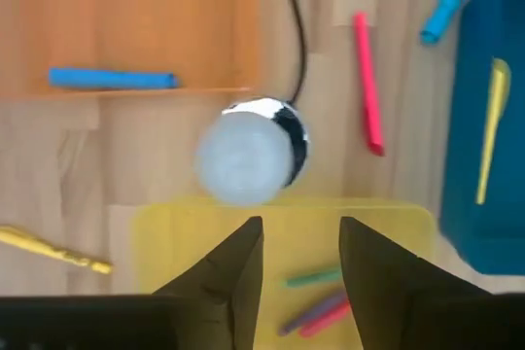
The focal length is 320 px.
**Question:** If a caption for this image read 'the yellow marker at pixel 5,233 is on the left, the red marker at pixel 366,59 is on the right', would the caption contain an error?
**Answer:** no

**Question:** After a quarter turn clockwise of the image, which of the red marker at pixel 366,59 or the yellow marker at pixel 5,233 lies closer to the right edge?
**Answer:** the red marker

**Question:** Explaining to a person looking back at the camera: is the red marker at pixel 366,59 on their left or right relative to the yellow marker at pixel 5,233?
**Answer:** left

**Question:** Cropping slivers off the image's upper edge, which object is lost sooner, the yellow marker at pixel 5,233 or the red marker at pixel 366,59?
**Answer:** the red marker

